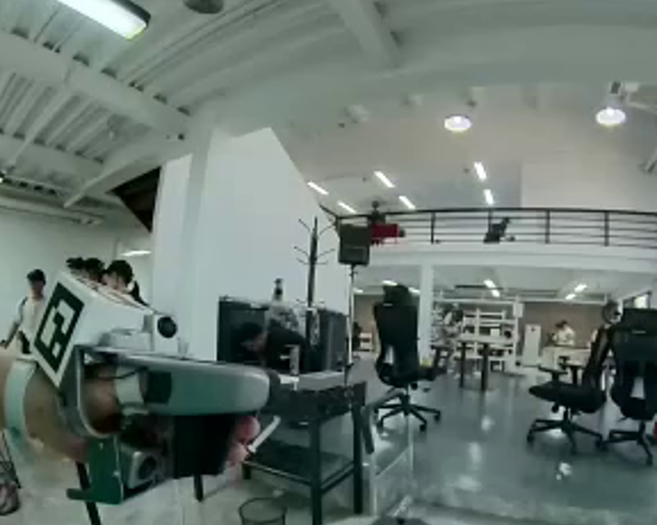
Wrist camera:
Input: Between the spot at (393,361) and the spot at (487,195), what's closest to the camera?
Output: the spot at (393,361)
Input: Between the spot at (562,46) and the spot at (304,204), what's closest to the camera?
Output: the spot at (562,46)
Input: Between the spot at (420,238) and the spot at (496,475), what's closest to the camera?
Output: the spot at (496,475)
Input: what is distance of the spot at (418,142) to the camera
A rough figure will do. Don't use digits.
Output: seven hundred sixty-two centimetres
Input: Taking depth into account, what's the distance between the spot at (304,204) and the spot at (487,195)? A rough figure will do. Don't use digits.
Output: four hundred sixty-two centimetres
